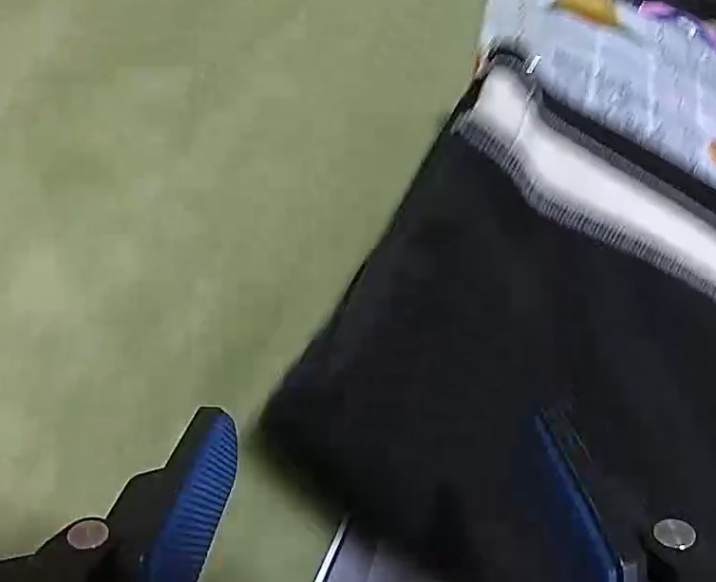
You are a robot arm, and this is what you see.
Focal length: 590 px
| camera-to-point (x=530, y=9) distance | 36.3 cm |
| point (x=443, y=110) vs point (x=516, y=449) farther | Point (x=443, y=110) |
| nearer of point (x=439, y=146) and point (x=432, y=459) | Point (x=432, y=459) |
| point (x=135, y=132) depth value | 22.8 cm |
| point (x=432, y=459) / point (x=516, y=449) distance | 2.8 cm |
